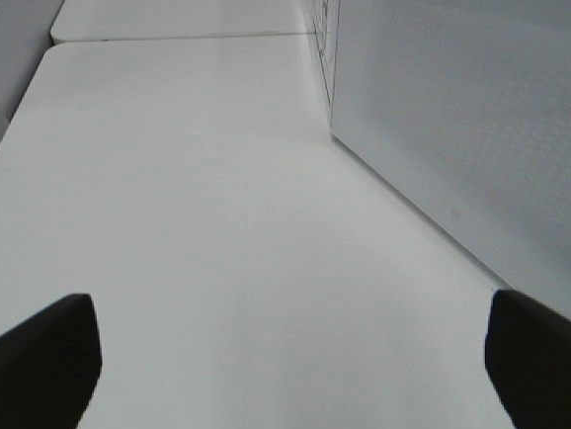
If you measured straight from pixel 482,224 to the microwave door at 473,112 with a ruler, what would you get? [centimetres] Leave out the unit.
10.1
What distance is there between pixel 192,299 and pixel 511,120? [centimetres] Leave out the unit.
28.6
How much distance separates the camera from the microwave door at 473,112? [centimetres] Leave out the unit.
36.7
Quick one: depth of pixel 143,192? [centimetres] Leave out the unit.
50.0
